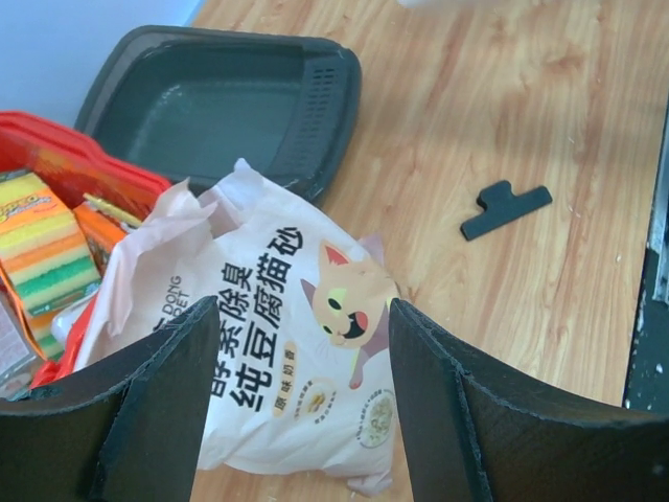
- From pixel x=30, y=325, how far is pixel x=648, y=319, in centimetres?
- about 58.2 centimetres
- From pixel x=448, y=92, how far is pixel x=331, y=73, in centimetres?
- about 16.0 centimetres
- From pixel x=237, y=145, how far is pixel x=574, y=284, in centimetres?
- about 44.6 centimetres
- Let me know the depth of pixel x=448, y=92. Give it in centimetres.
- about 59.7 centimetres
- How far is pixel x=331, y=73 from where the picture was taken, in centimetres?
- about 54.8 centimetres
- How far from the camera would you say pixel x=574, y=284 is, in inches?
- about 18.2 inches
